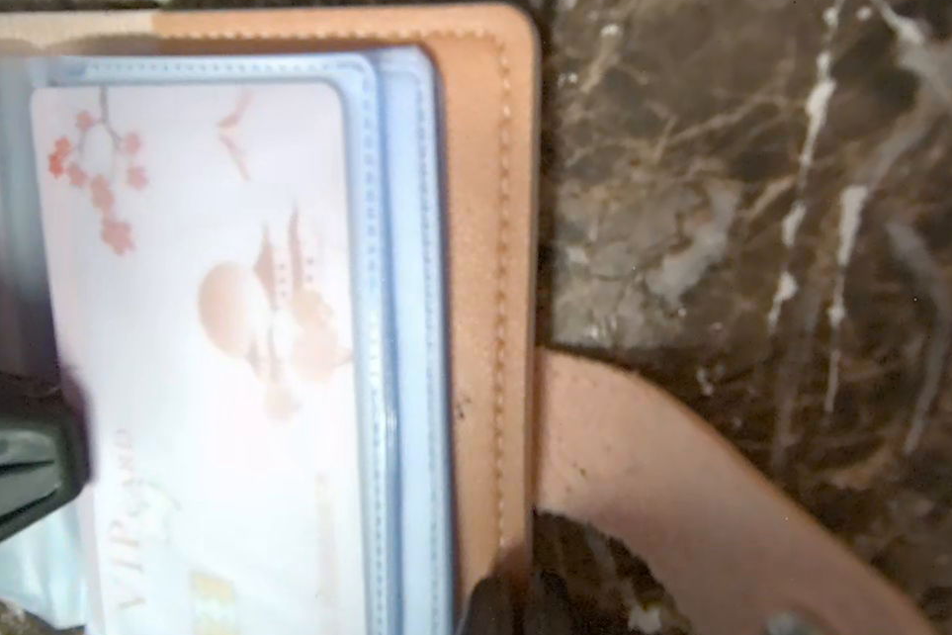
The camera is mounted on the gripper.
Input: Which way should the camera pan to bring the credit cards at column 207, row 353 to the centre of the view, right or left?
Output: Left.
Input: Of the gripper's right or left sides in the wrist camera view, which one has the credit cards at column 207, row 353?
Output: Left.
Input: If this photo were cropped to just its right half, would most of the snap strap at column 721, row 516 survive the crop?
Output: Yes.
